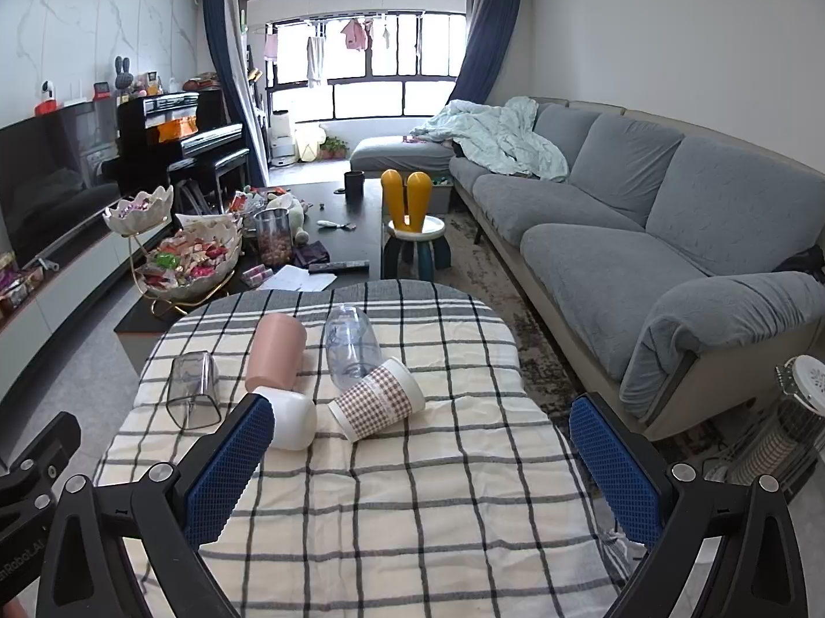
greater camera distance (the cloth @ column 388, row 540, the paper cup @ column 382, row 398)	paper cup
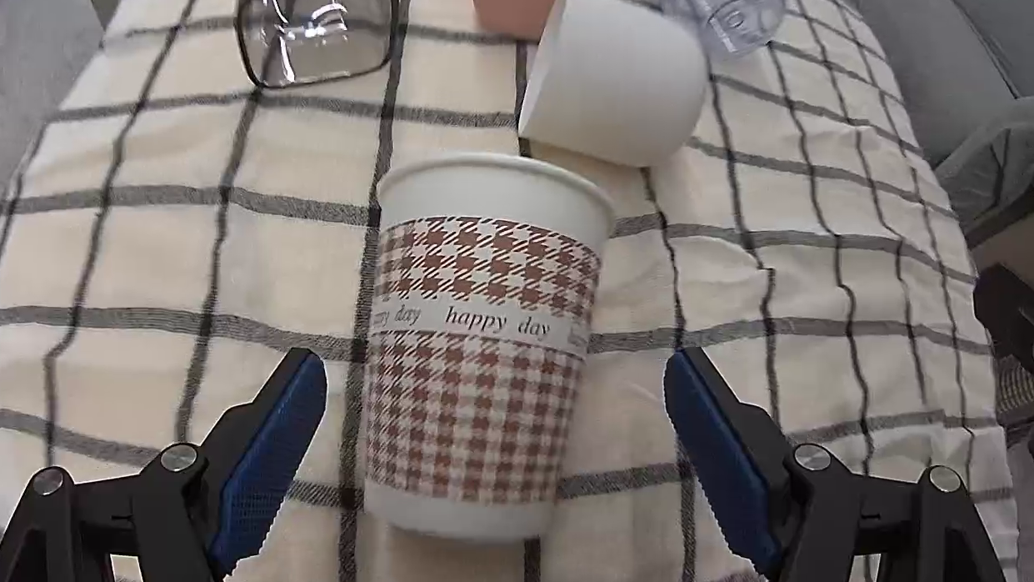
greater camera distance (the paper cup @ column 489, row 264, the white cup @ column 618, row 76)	white cup
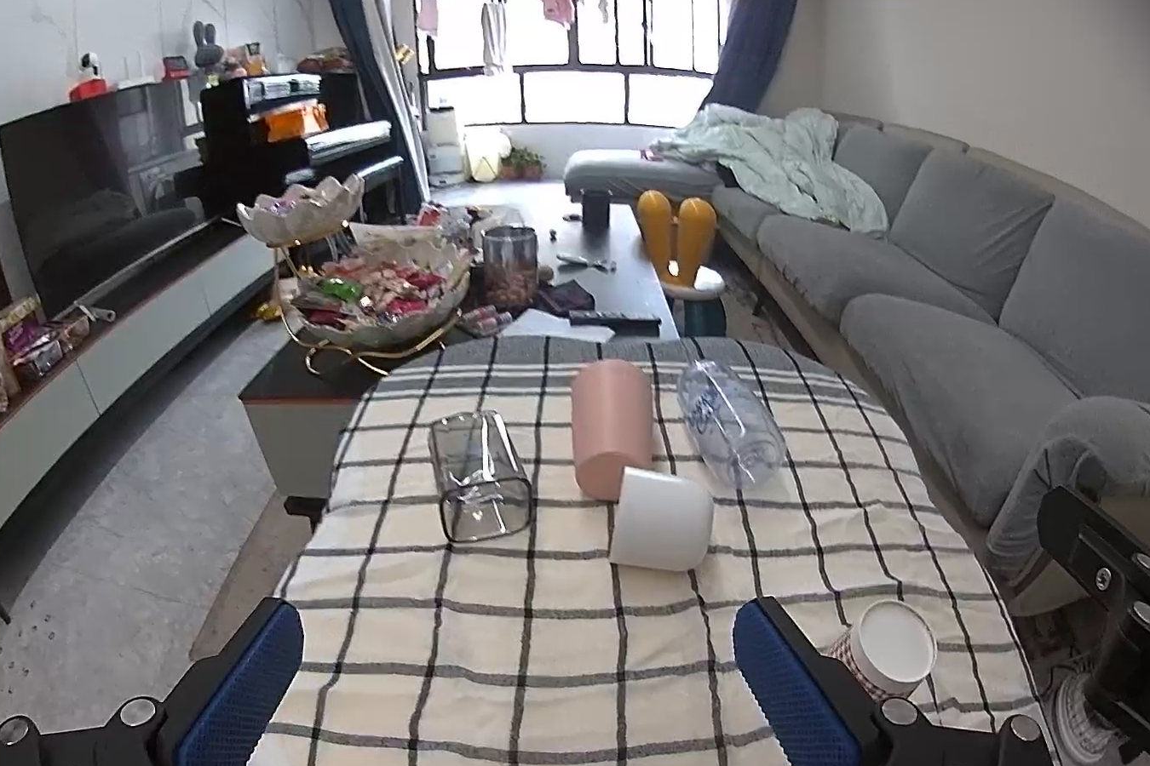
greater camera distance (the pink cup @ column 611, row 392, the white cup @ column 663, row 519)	pink cup
